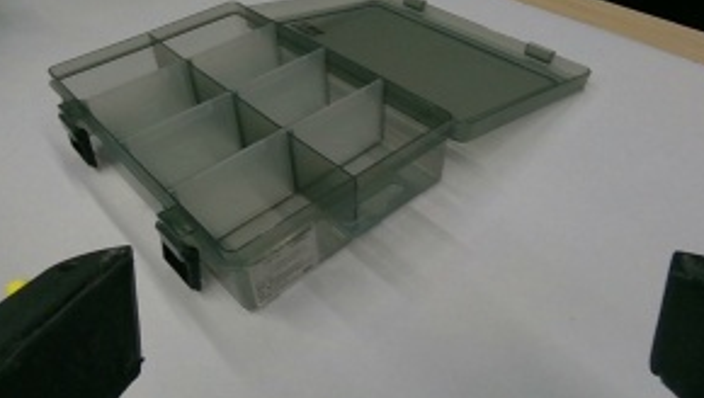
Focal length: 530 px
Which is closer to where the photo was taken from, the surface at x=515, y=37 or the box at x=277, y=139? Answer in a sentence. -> Of the surface at x=515, y=37 and the box at x=277, y=139, the one in front from the camera's view is the box at x=277, y=139.
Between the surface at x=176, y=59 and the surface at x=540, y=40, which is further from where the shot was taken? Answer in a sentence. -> Comparing the surface at x=176, y=59 and the surface at x=540, y=40, the more distant object is the surface at x=540, y=40.
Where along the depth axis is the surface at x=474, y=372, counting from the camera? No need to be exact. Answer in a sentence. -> The surface at x=474, y=372 appears at a camera distance of 20 cm.
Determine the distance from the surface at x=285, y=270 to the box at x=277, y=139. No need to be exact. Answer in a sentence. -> The actual distance between the surface at x=285, y=270 and the box at x=277, y=139 is close to 6 cm.
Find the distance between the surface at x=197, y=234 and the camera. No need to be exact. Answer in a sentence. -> From the viewpoint of this photo, the surface at x=197, y=234 is 21 cm away.
